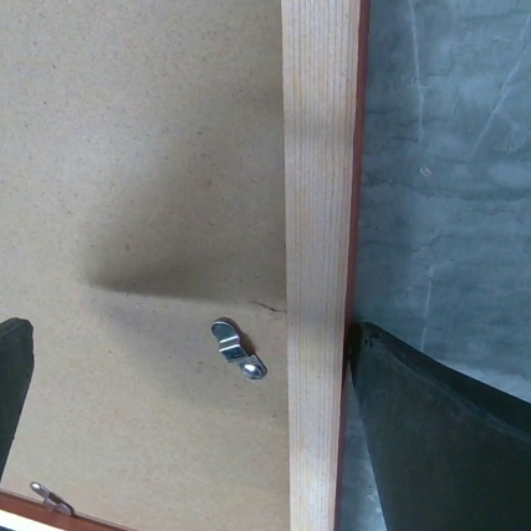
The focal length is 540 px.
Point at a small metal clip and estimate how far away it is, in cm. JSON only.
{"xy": [233, 350], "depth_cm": 16.2}
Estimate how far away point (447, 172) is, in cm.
12.1
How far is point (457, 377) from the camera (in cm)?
10.0
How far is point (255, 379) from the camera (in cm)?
16.6
